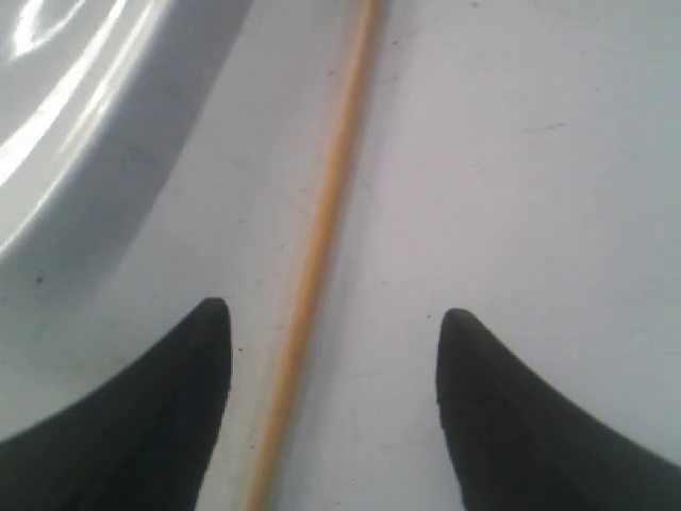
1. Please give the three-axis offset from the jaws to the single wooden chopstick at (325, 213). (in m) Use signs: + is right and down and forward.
[-0.003, -0.020, 0.058]
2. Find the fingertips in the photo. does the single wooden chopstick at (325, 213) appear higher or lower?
higher
